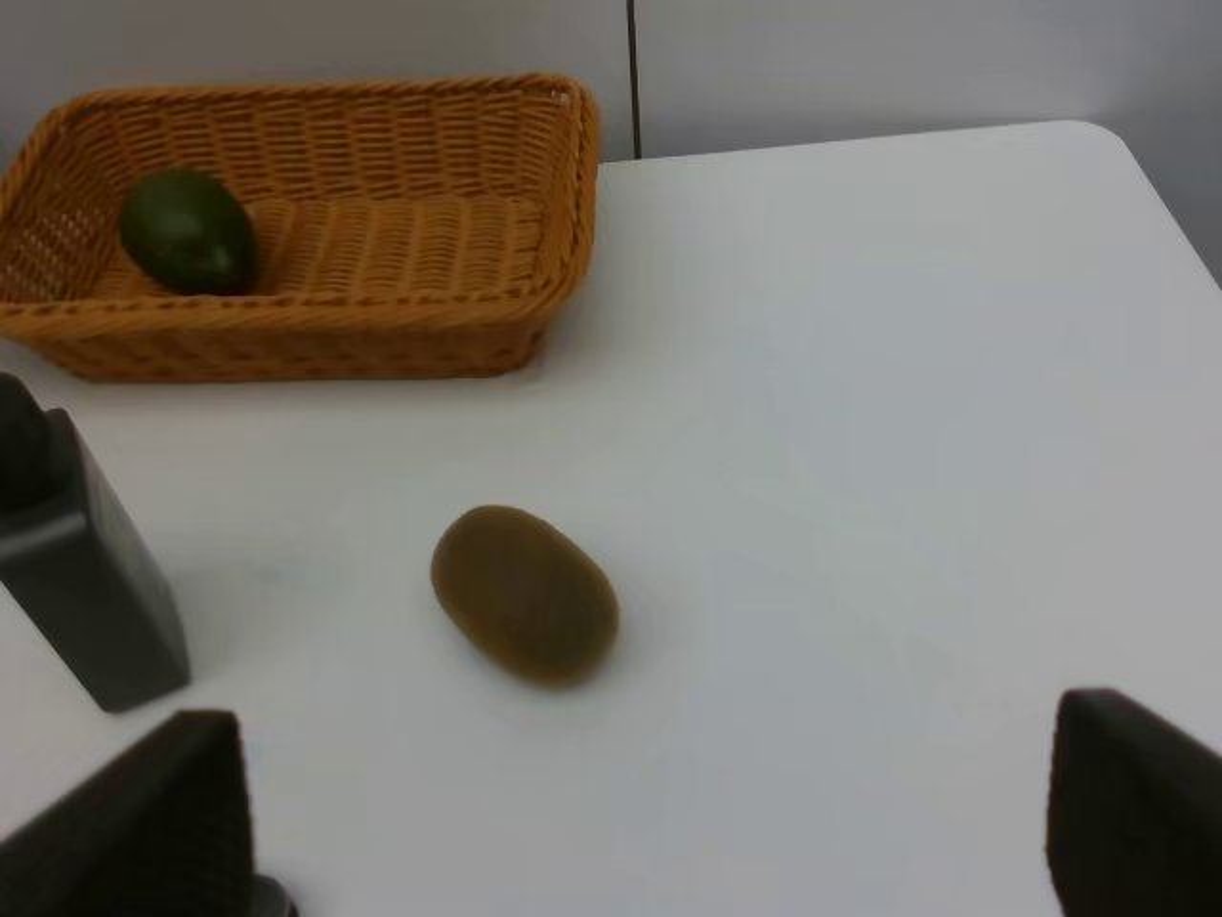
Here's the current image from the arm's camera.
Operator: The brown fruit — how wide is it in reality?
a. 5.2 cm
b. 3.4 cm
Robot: a.
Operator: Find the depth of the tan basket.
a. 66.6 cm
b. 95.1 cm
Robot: a.
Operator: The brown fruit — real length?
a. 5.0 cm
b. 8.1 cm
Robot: b.
